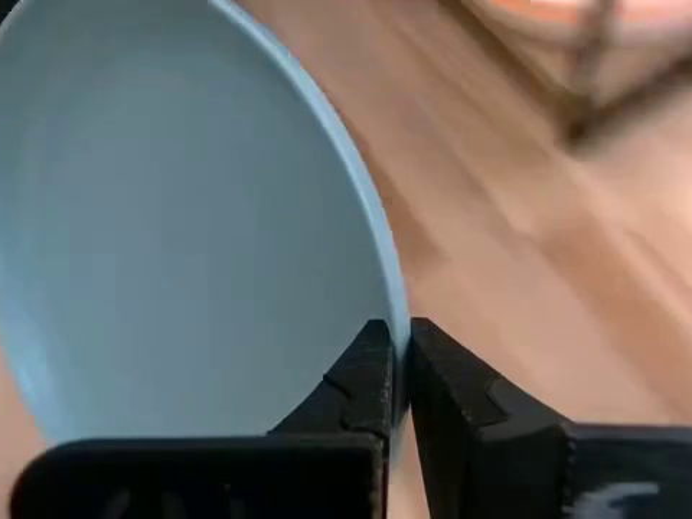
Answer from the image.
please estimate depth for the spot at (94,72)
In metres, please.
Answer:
The camera is 0.15m from the spot at (94,72).
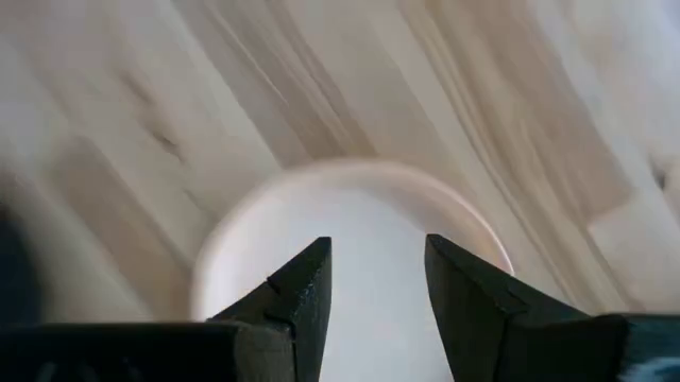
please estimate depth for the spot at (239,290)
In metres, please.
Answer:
The camera is 0.22m from the spot at (239,290).
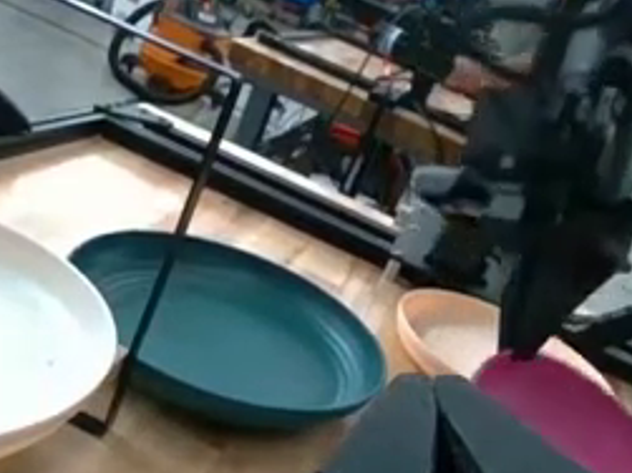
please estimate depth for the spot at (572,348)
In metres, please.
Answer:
The camera is 0.74m from the spot at (572,348).
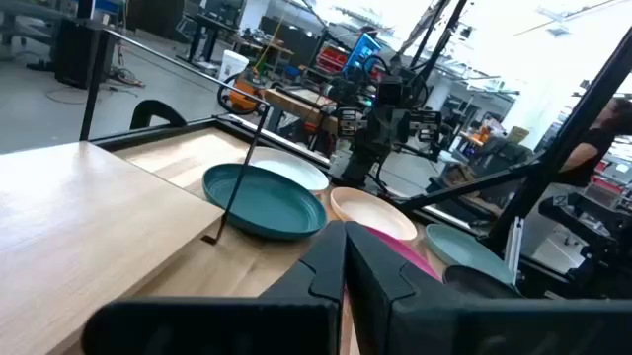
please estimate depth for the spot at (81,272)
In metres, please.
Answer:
The camera is 0.22m from the spot at (81,272).
